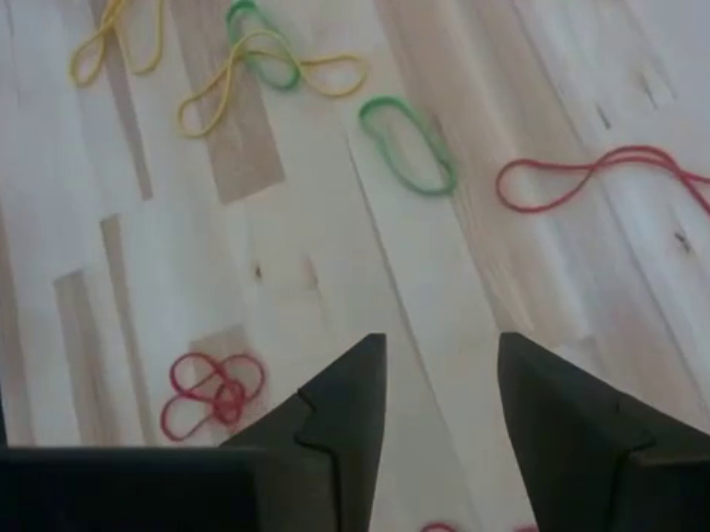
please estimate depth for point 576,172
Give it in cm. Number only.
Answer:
25.0
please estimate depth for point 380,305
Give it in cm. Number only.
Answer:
27.1
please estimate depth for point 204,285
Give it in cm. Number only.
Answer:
30.6
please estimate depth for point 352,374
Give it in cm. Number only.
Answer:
8.2
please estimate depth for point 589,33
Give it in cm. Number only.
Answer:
26.0
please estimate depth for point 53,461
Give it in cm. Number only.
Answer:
3.7
